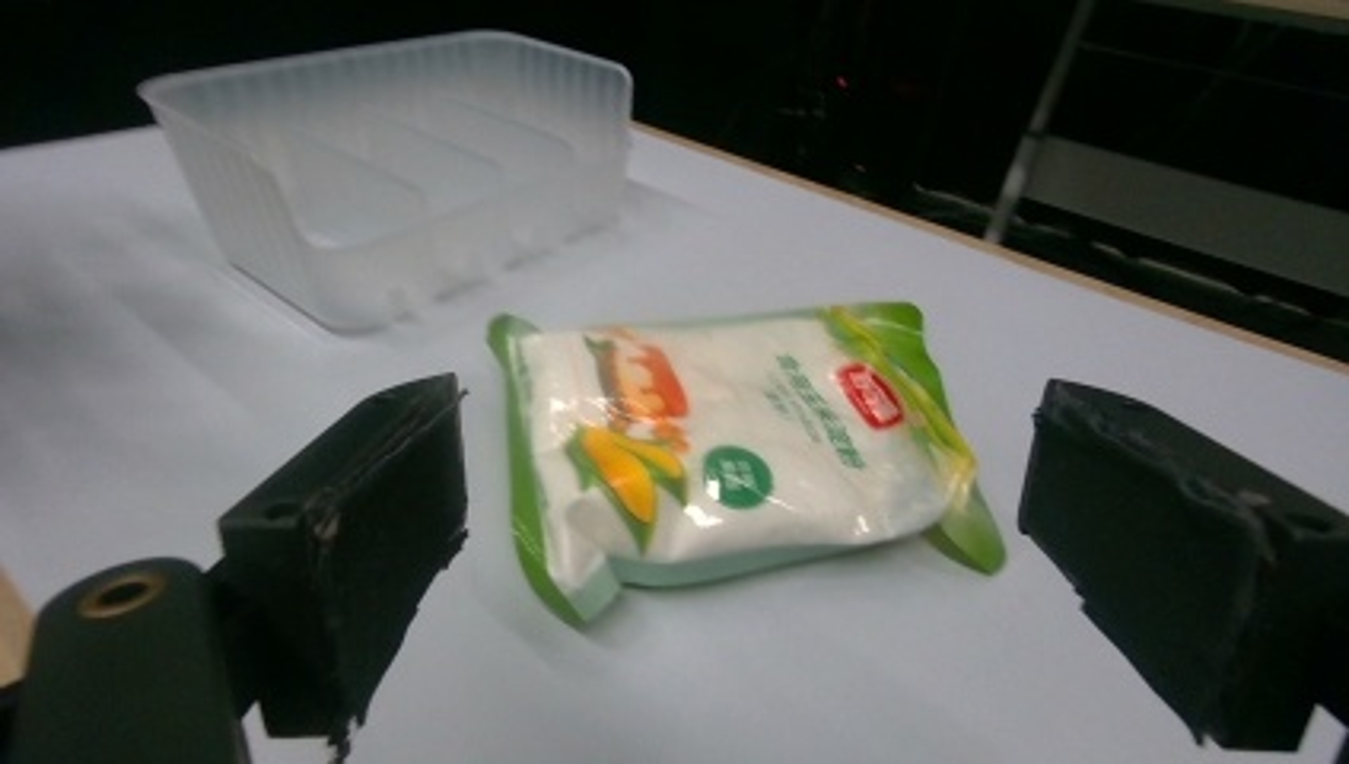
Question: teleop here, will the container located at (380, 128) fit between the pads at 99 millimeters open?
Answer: No.

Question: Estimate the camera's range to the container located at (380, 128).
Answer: 0.415 meters.

